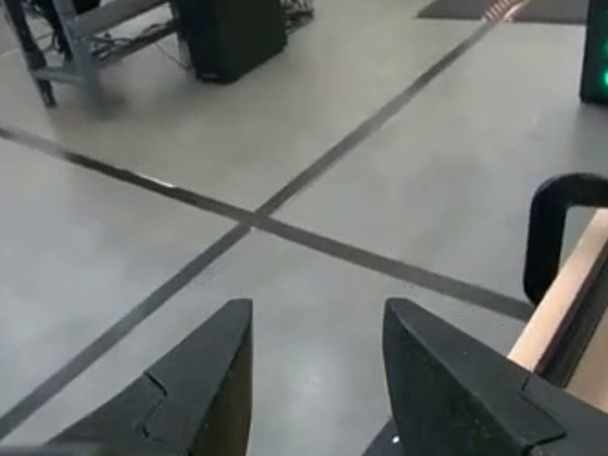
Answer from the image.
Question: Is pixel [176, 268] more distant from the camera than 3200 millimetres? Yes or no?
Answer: No

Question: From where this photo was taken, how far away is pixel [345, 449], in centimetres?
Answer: 140.5

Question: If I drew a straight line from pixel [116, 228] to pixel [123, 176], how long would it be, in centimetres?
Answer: 43.2

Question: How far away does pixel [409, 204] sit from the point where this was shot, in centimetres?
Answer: 217.6

